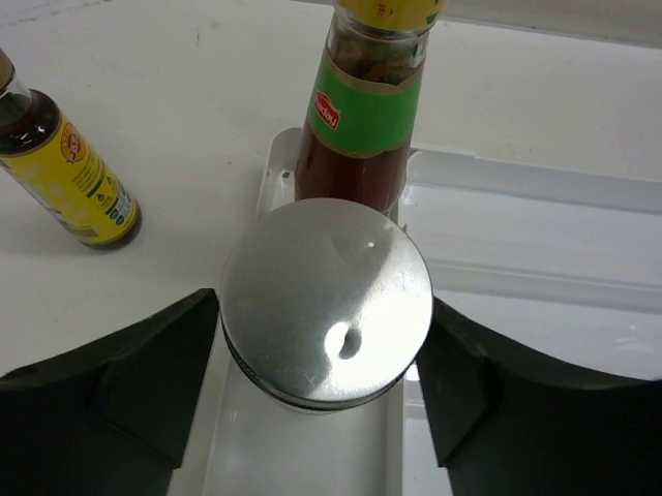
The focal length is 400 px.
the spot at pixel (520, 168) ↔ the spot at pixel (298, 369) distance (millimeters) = 240
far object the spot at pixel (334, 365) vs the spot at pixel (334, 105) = spot at pixel (334, 105)
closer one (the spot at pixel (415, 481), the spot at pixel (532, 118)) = spot at pixel (415, 481)
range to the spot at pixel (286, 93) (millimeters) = 330
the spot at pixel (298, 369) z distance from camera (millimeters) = 100
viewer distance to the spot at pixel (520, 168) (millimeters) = 274
